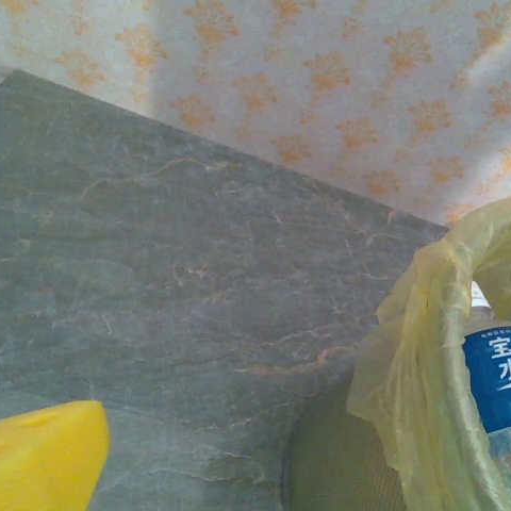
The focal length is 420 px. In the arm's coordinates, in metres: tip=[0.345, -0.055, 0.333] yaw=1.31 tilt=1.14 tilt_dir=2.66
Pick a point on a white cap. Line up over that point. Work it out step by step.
White cap: at (479, 300)
Going straight down, the gripper lands: below the image
Error right in the image ≈ 0.133 m
Error up in the image ≈ 0.095 m
Image right, in the arm's axes = (cos(yaw), sin(yaw)) = (cos(1.31), sin(1.31)) = (0.258, 0.966)
Image up, in the arm's axes = (-sin(yaw), cos(yaw)) = (-0.966, 0.258)
Move = error right * image right + error up * image up = 0.133 * (0.258, 0.966) + 0.095 * (-0.966, 0.258) = (-0.057, 0.153) m
New position = tip + move = (0.345, -0.055) + (-0.057, 0.153) = (0.288, 0.098) m
Distance to move = sqrt((-0.057)^2 + 0.153^2) = 0.163 m
Lined up before moving (within 0.02 m)? 0.163 >= 0.02, so no
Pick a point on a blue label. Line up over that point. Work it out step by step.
Blue label: at (510, 361)
Going straight down, the gripper lands: below the image
Error right in the image ≈ 0.122 m
Error up in the image ≈ 0.049 m
Image right, in the arm's axes = (cos(yaw), sin(yaw)) = (cos(1.31), sin(1.31)) = (0.258, 0.966)
Image up, in the arm's axes = (-sin(yaw), cos(yaw)) = (-0.966, 0.258)
Move = error right * image right + error up * image up = 0.122 * (0.258, 0.966) + 0.049 * (-0.966, 0.258) = (-0.016, 0.130) m
New position = tip + move = (0.345, -0.055) + (-0.016, 0.130) = (0.329, 0.075) m
Distance to move = sqrt((-0.016)^2 + 0.130^2) = 0.131 m
Lined up before moving (within 0.02 m)? 0.131 >= 0.02, so no
